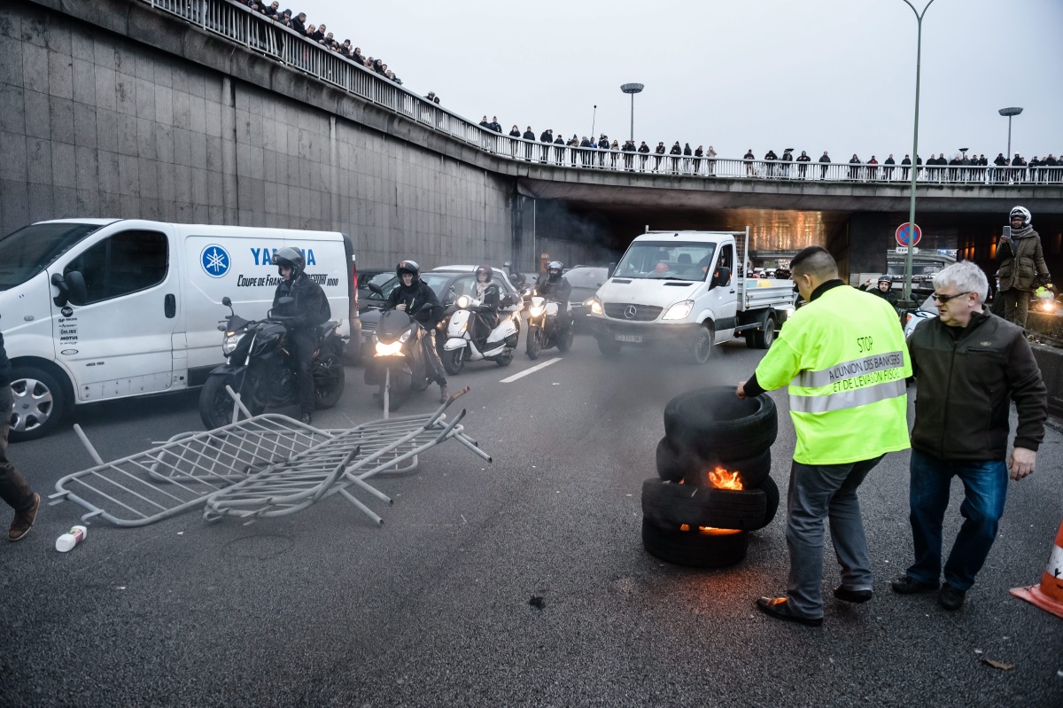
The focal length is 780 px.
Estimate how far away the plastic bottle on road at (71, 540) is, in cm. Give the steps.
Edges: (56, 549), (86, 527)
Physical size ~ 21.1 cm
Size in the image = sqrt((86 - 56)**2 + (549 - 527)**2) = 37 px
Distance = focal length * physical size / size in the image = 780 * 21.1 / 37 = 444.8 cm
